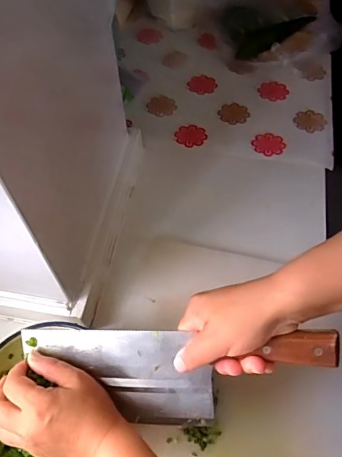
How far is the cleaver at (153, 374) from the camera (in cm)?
39.4
